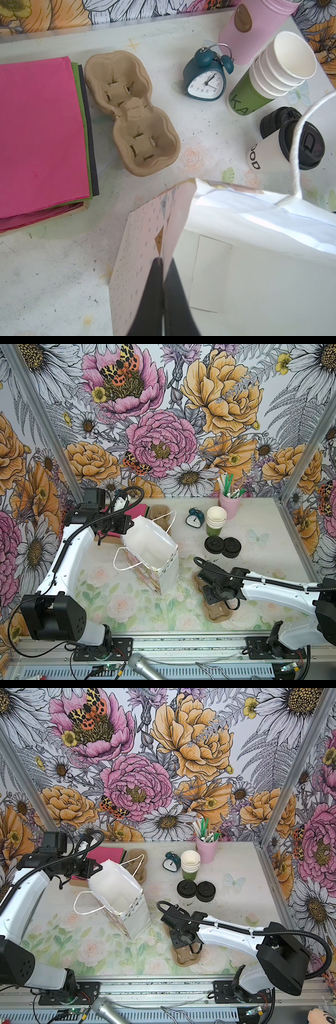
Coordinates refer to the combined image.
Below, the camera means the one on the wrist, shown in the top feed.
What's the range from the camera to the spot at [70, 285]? Somewhere near 29 cm.
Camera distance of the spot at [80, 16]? About 39 cm.
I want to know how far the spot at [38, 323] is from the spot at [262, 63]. Roughly 51 cm in a straight line.
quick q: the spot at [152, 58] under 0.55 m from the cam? yep
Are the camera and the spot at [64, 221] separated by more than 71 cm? nope
